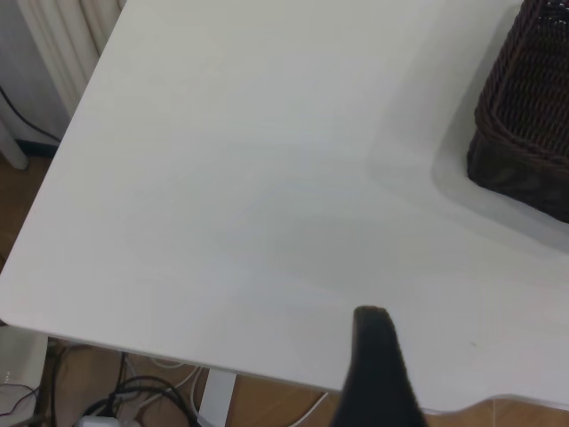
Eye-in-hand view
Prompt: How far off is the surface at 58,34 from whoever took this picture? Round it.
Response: ~87 cm

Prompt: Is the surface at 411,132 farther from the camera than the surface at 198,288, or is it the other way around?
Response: The surface at 411,132

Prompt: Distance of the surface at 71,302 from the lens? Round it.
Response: ~48 cm

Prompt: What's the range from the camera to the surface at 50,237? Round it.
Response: ~50 cm

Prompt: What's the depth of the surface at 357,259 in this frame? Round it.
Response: ~50 cm

